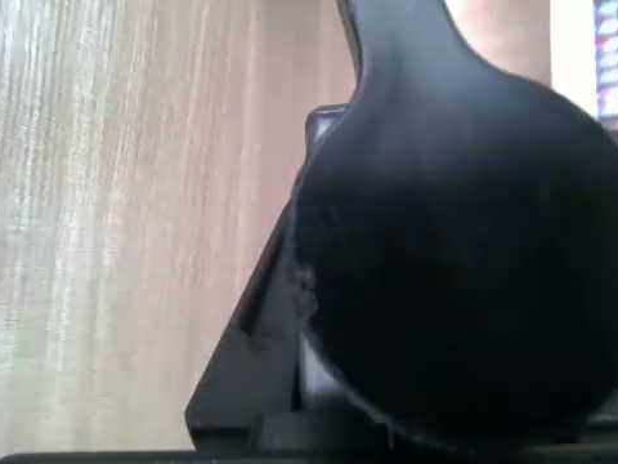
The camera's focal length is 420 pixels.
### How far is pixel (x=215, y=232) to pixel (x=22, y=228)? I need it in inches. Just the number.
4.9

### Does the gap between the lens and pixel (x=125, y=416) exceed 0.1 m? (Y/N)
Y.

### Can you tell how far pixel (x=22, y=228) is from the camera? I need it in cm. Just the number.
21.8

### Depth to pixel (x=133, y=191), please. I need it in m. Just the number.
0.266

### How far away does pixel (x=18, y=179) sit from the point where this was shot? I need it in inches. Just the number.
8.6

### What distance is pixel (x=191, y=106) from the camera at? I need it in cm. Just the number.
30.5

